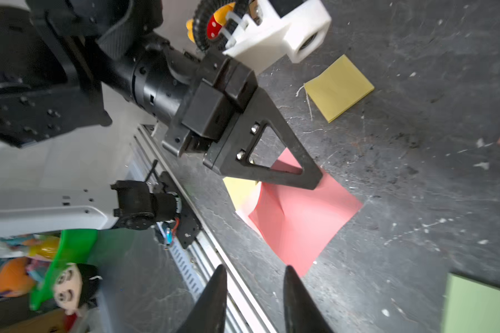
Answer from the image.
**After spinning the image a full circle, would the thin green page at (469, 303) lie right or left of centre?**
right

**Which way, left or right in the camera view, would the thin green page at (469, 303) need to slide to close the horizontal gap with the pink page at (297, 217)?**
left

